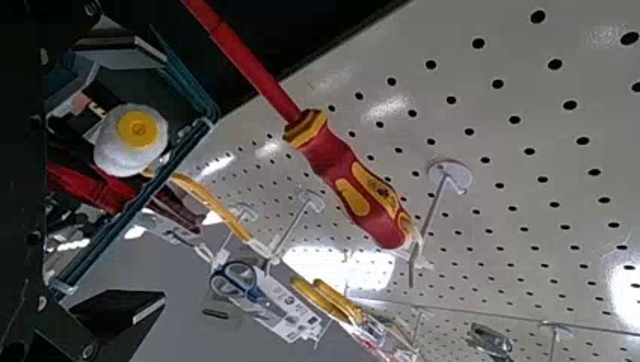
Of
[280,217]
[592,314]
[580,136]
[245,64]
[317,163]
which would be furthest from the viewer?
[280,217]

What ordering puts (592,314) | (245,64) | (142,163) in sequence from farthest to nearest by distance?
(592,314) → (142,163) → (245,64)

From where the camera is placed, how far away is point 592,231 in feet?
0.816

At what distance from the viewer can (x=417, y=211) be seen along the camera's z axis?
319mm

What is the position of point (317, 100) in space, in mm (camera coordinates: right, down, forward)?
(-2, -64, 262)

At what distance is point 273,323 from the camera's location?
545 millimetres

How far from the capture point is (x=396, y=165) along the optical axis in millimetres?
282

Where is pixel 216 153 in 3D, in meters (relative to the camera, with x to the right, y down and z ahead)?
(-0.125, -0.032, 0.395)

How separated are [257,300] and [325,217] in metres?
0.213

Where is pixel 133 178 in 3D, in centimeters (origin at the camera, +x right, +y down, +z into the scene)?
(-20.1, -0.1, 34.9)

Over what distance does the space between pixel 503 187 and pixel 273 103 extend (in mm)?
196

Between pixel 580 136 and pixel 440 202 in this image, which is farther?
pixel 440 202

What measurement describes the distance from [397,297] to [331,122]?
0.349m

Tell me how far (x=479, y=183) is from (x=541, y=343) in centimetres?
31.5

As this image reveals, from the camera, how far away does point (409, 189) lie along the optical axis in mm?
299

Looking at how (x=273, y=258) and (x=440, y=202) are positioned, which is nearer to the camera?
(x=440, y=202)

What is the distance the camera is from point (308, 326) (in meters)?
0.563

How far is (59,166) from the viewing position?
33.8 cm

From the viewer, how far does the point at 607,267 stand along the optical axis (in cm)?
27.2

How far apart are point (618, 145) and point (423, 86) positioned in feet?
0.388

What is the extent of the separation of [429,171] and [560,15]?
13.6 cm

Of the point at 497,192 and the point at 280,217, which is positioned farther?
the point at 280,217

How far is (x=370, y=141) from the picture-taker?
0.895 feet
